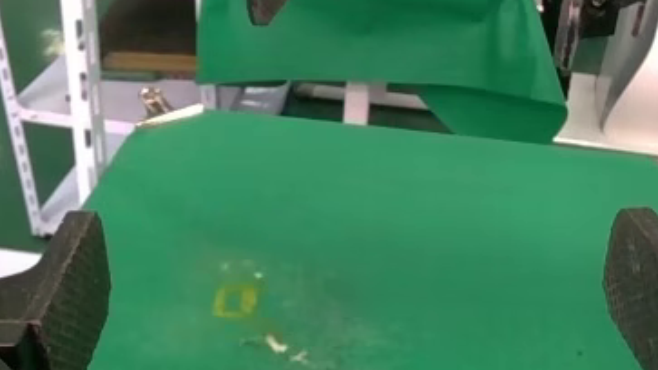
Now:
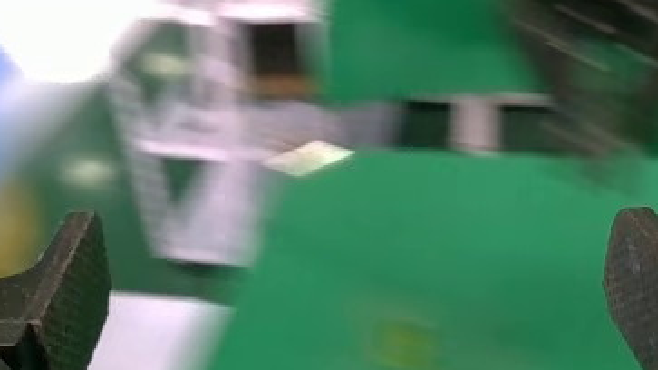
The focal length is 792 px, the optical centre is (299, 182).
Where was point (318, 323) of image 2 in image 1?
[155, 272]
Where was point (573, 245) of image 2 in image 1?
[424, 212]
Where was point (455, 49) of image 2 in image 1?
[335, 32]
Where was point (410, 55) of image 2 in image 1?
[290, 33]
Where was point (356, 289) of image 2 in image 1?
[200, 241]
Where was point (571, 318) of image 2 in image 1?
[414, 280]
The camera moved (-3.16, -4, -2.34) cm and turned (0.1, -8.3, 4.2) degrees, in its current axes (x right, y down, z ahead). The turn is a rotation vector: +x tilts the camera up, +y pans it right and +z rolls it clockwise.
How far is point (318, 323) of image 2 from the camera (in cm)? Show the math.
Same point in image 1: (155, 272)
Lens distortion: small
Corrected for the turn = (155, 272) rotated by (-0.1, 8.3, -4.2) degrees = (278, 278)
Disparity in y = 278 - 323 = -45 px
Pixels from centre = 278 - 182 = 96 px
Depth = (focal length * move down - pixels from centre * move ahead) / disparity = (792 * (-4) - 96 * (-2.34)) / (-45) = (-3168 - (-224.64)) / (-45) = -2943.36 / (-45) = 65.4 cm
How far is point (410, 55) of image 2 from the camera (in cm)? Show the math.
Same point in image 1: (290, 33)
Lens distortion: small
Corrected for the turn = (290, 33) rotated by (-0.1, 8.3, -4.2) degrees = (394, 30)
Disparity in y = 30 - 55 = -25 px
Pixels from centre = 30 - 182 = -152 px
Depth = (focal length * move down - pixels from centre * move ahead) / disparity = (792 * (-4) - (-152) * (-2.34)) / (-25) = (-3168 - 355.68) / (-25) = -3523.68 / (-25) = 140.9 cm
